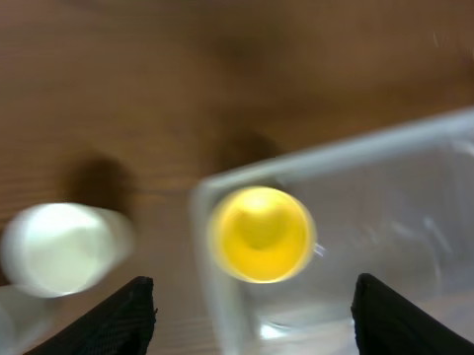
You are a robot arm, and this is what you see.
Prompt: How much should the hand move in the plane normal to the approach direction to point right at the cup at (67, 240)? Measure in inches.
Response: Left 5.9in; down 3.7in

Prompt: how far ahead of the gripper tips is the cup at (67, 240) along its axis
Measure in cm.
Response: 14.7cm

